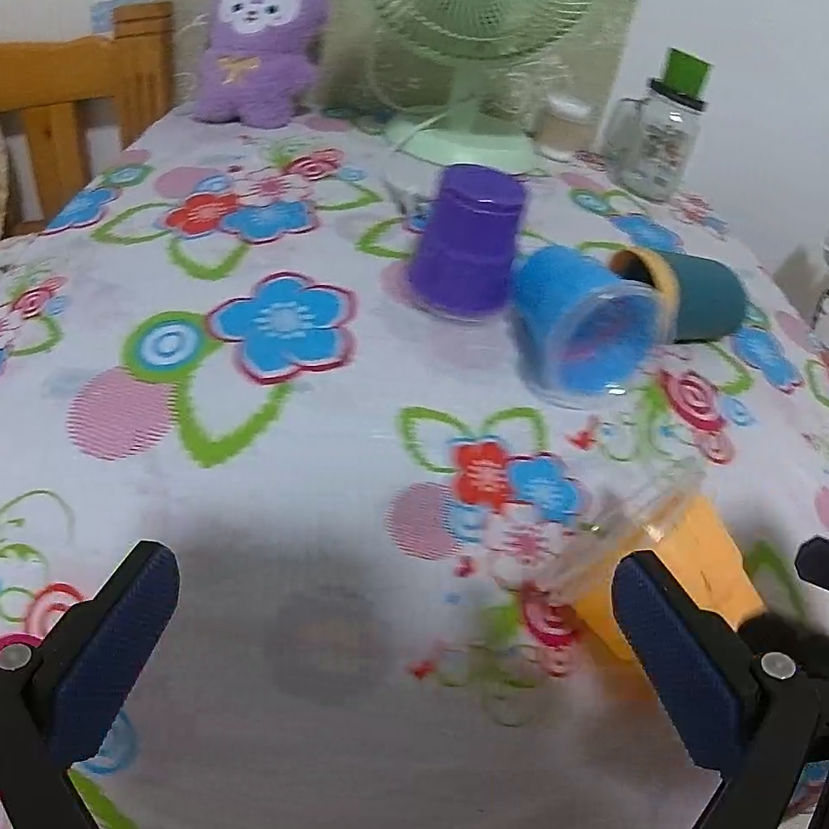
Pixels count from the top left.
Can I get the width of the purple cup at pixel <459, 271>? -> Just about 5.4 centimetres.
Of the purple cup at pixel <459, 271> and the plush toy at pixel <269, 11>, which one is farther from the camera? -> The plush toy is further.
